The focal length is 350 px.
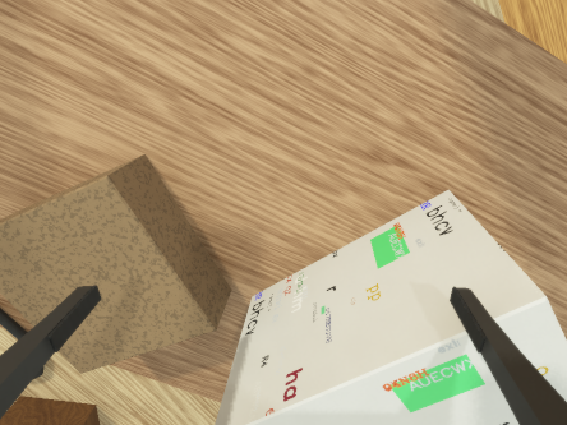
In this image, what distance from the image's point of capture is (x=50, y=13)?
6.17 inches

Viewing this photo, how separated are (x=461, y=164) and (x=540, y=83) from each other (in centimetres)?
4.7

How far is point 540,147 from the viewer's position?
6.10 inches

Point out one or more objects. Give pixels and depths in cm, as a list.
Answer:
- box (110, 252): 16.3 cm

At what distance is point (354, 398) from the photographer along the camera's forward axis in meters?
0.115

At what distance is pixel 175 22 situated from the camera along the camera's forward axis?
152 mm

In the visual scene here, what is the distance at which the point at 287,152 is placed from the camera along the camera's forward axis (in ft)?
0.558

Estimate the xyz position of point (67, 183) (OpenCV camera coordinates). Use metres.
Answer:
(-0.111, -0.015, 0.190)

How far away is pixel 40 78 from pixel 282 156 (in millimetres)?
115

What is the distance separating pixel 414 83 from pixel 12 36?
17.7 cm

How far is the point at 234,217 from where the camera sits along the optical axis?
18.8 centimetres

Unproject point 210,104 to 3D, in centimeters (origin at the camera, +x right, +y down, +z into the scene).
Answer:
(-3.3, -5.0, 16.5)

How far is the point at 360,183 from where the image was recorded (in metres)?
0.172

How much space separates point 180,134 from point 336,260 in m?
0.100

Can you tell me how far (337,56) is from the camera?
150mm
